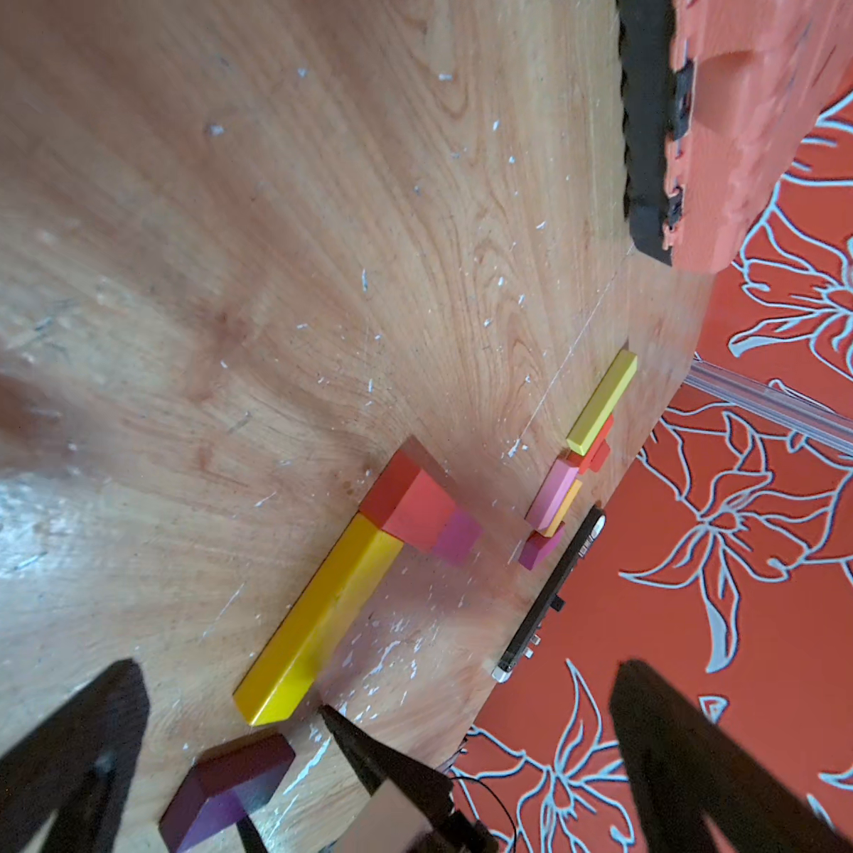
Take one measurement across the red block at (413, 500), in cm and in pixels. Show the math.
Real size: about 2.9 cm
Edges: (391, 534), (430, 476)
Size in pixels = sqrt((430 - 391)^2 + (534 - 476)^2) = 70 px
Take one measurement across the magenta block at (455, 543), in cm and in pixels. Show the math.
Real size: about 2.8 cm
Edges: (446, 561), (471, 516)
Size in pixels = sqrt((471 - 446)^2 + (561 - 516)^2) = 51 px
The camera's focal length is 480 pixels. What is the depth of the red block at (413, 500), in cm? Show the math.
Depth = focal length * real size / size in pixels = 480 * 2.9 / 70 = 19.9 cm
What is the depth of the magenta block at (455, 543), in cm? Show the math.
Depth = focal length * real size / size in pixels = 480 * 2.8 / 51 = 26.4 cm
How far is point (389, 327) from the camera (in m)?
0.17
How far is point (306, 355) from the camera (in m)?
0.14
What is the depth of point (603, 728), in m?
0.75
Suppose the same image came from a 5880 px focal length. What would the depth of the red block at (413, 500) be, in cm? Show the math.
Depth = focal length * real size / size in pixels = 5880 * 2.9 / 70 = 243.6 cm
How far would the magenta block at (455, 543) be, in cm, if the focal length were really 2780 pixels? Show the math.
Depth = focal length * real size / size in pixels = 2780 * 2.8 / 51 = 152.6 cm
